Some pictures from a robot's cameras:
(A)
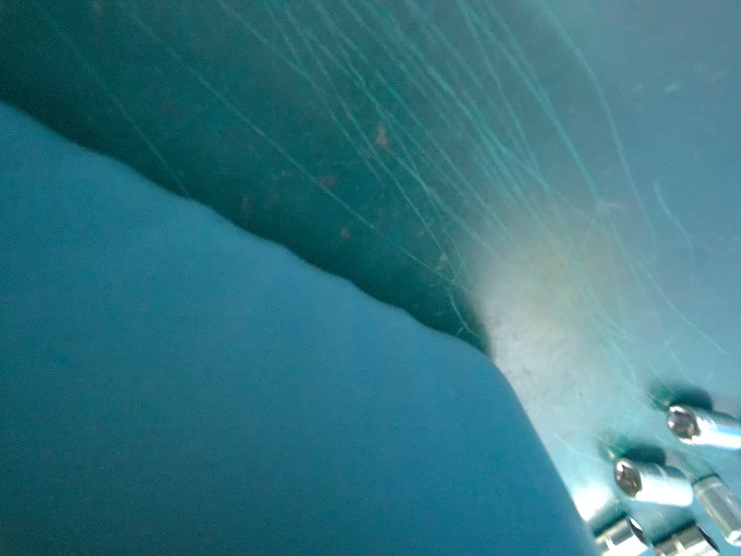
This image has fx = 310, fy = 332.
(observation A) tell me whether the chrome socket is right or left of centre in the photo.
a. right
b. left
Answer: a. right
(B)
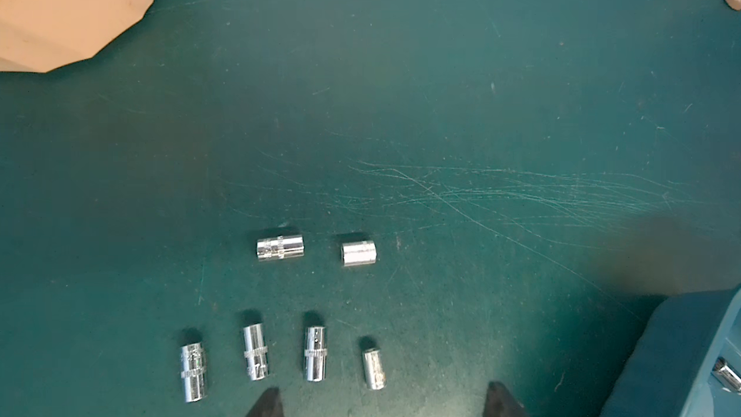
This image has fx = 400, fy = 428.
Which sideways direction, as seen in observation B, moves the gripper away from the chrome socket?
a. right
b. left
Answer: a. right
